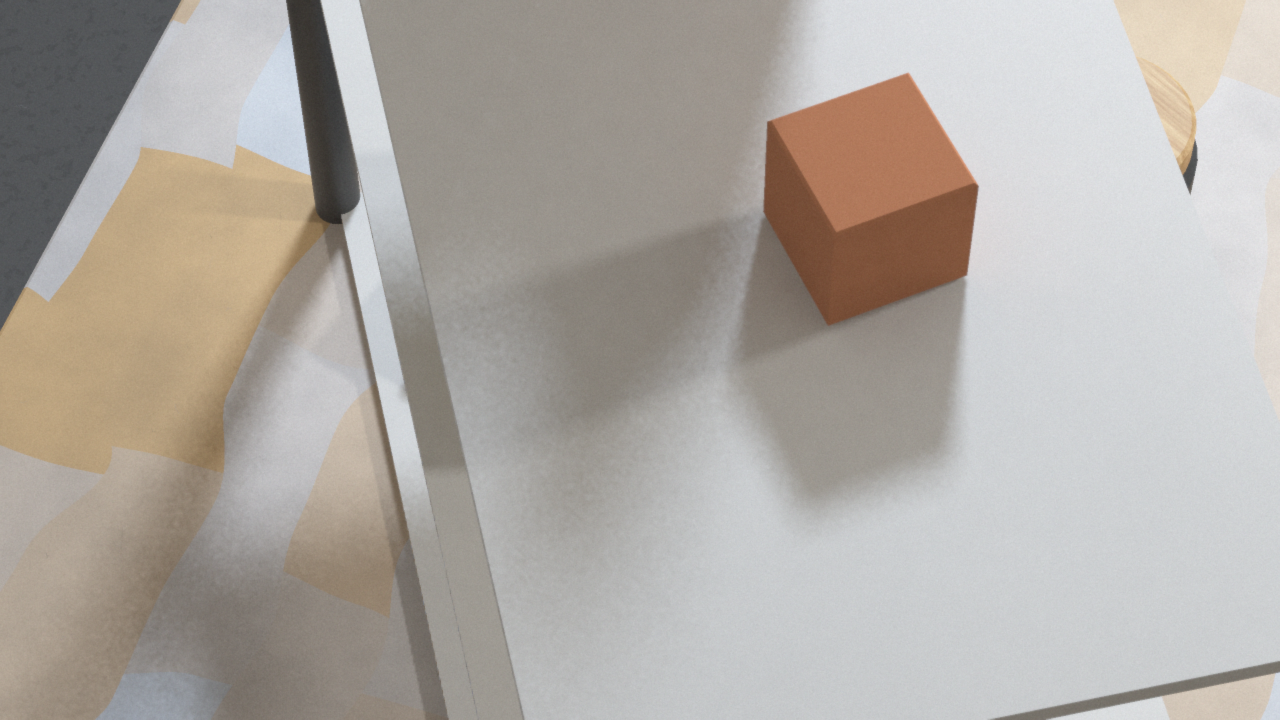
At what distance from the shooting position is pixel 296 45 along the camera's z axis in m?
1.254

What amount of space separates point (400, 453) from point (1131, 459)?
1.606 ft

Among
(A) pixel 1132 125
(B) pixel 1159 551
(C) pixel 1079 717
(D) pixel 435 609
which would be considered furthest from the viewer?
(D) pixel 435 609

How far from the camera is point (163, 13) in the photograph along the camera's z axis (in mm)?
2236

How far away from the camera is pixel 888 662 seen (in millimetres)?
801

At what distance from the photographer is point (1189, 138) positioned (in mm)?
1219

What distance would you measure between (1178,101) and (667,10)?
366 mm

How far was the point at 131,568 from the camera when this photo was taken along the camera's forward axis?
125.2 cm

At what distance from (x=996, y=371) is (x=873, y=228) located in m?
0.052

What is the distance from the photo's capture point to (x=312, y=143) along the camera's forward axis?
1.302 metres

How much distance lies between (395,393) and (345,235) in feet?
0.263

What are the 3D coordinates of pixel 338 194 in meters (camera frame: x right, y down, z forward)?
(-0.120, -0.066, 1.326)

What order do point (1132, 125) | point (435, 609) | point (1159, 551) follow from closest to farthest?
point (1159, 551), point (1132, 125), point (435, 609)

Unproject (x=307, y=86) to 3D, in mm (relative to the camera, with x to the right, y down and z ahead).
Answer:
(-127, -104, 1271)

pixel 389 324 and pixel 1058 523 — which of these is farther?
pixel 389 324

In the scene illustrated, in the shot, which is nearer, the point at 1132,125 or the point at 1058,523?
the point at 1058,523

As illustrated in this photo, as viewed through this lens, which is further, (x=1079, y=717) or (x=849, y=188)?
(x=1079, y=717)

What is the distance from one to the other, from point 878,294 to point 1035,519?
0.073 m

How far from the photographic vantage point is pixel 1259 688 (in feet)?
4.006

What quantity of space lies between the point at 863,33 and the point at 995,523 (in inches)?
6.26

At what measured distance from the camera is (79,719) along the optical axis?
3.990ft

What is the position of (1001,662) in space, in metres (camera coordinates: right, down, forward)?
(0.087, 0.073, 0.801)

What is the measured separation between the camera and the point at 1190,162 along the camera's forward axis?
1.235 m
